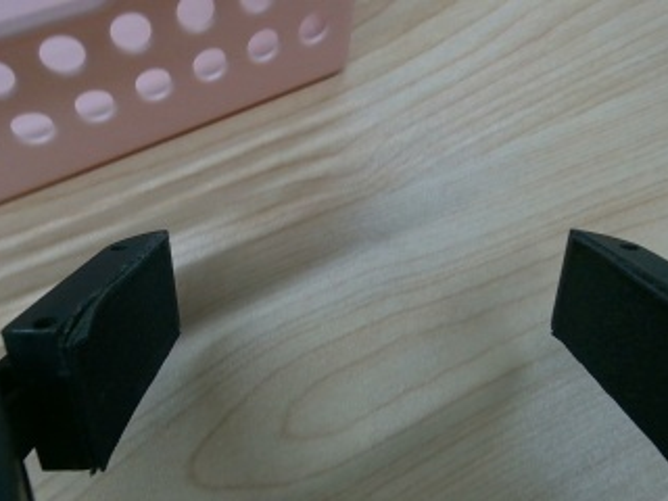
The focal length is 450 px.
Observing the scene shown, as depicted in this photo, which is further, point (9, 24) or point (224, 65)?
point (224, 65)

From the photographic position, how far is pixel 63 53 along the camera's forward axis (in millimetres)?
93

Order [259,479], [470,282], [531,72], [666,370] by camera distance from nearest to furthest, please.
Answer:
1. [666,370]
2. [259,479]
3. [470,282]
4. [531,72]

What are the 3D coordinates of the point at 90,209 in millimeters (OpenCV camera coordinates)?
(-66, -11, 122)

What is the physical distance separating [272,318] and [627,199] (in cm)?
10.4

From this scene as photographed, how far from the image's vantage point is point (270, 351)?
4.23 inches

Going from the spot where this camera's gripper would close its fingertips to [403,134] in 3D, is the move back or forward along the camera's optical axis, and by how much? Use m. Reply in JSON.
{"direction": "forward", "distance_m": 0.023}

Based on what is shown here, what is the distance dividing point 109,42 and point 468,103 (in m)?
0.10

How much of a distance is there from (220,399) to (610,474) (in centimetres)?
8.8

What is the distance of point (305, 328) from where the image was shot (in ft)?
0.36

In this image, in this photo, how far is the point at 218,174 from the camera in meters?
0.13

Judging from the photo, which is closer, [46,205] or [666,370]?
[666,370]

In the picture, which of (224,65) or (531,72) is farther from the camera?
(531,72)

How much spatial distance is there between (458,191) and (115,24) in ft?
0.30

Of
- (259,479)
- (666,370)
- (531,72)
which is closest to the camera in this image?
(666,370)

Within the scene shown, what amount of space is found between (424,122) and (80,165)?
0.10 metres

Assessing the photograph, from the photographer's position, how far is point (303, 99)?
0.14 m

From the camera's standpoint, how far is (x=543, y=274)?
4.64 inches

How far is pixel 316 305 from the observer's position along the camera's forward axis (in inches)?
4.43

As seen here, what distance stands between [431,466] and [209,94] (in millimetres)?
108

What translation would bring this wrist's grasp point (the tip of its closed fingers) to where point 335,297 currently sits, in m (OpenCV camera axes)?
(-0.009, 0.005, 0.001)

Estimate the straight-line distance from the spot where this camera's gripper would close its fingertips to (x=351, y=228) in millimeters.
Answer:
16

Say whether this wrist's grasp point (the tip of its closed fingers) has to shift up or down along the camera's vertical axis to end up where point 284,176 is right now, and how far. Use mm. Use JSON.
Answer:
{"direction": "up", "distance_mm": 27}

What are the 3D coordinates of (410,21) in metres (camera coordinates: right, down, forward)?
(0.026, -0.079, 0.156)

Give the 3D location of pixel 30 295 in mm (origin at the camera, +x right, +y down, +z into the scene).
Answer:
(-76, 11, 111)

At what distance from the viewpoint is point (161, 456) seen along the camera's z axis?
0.320 ft

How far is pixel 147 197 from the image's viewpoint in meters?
0.12
